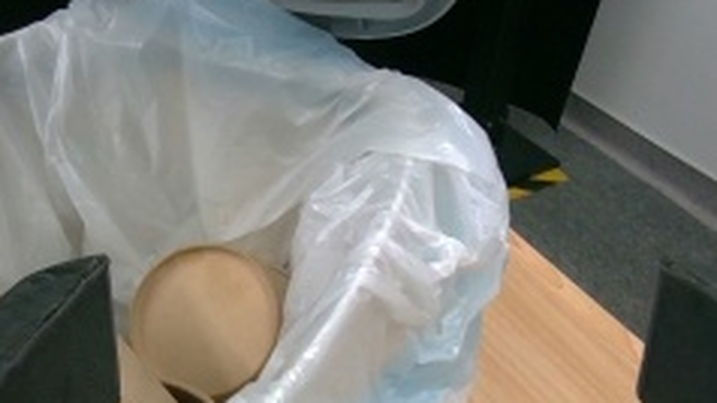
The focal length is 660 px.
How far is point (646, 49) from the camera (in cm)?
151.0
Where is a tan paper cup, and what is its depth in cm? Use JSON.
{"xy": [209, 296], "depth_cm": 23.4}
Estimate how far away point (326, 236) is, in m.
0.194
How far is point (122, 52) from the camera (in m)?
0.253
